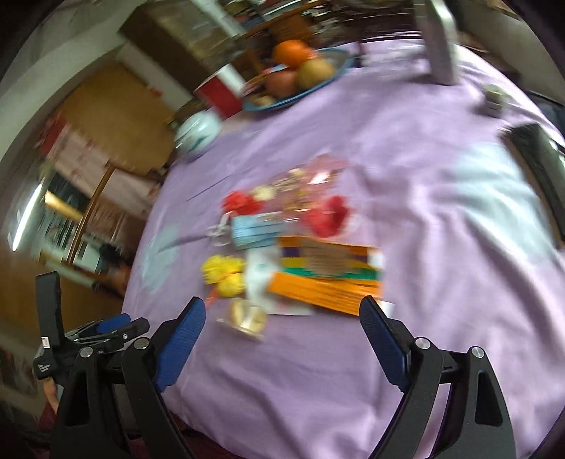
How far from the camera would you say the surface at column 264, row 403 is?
Approx. 0.177 meters.
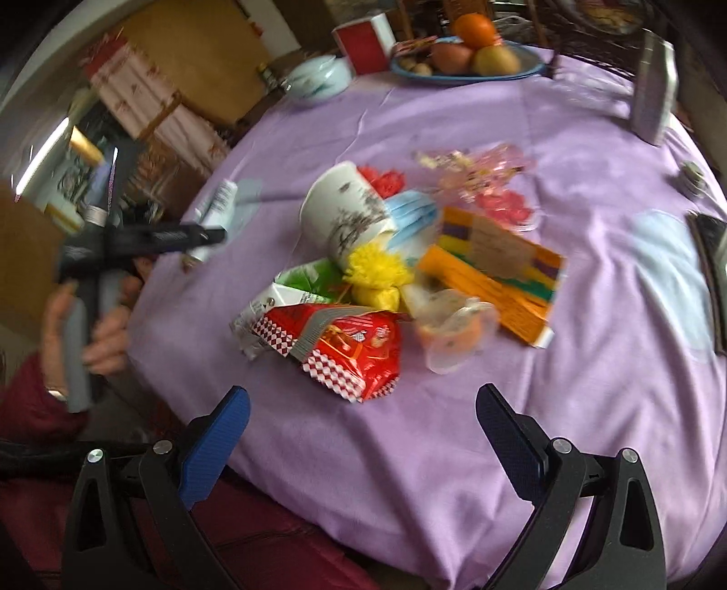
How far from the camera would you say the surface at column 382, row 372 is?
Approx. 0.186 meters.
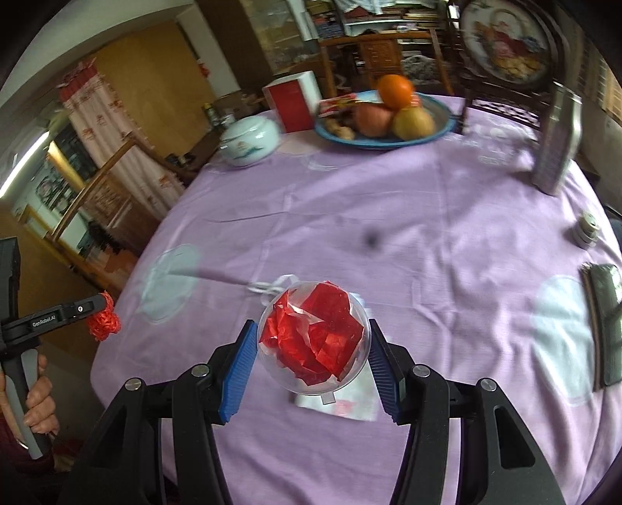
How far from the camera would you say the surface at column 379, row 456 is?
Approx. 0.159 meters.
